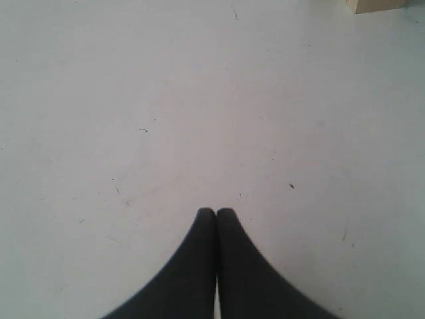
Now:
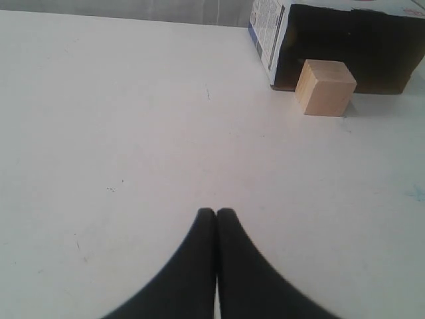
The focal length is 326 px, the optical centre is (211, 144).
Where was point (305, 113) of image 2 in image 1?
[355, 12]
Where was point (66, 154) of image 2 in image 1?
[90, 102]
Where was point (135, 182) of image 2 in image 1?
[168, 118]
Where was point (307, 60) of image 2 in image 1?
out of view
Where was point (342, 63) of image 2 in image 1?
out of view
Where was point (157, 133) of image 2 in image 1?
[184, 66]
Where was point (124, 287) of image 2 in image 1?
[173, 226]
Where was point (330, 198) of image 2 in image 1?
[405, 99]
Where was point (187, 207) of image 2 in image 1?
[231, 135]
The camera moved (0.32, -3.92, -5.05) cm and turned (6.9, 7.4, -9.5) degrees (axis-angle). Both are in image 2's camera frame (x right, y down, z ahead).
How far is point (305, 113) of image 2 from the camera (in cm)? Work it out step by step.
Match in image 1: (355, 12)
Lens distortion: small
Corrected for the turn = (355, 12) rotated by (-6.9, -7.4, 9.5) degrees = (318, 81)
Disparity in y = 81 - 113 = -32 px
Pixels from centre = 81 - 144 = -63 px
Depth = (focal length * move down - pixels from centre * move ahead) / disparity = (326 * (-3.92) - (-63) * (-5.05)) / (-32) = (-1277.92 - 318.15) / (-32) = -1596.07 / (-32) = 49.9 cm
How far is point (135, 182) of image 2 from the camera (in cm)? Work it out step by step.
Match in image 1: (168, 118)
Lens distortion: small
Corrected for the turn = (168, 118) rotated by (-6.9, -7.4, 9.5) degrees = (126, 147)
Disparity in y = 147 - 182 = -35 px
Pixels from centre = 147 - 144 = 3 px
Depth = (focal length * move down - pixels from centre * move ahead) / disparity = (326 * (-3.92) - 3 * (-5.05)) / (-35) = (-1277.92 - (-15.15)) / (-35) = -1262.77 / (-35) = 36.1 cm
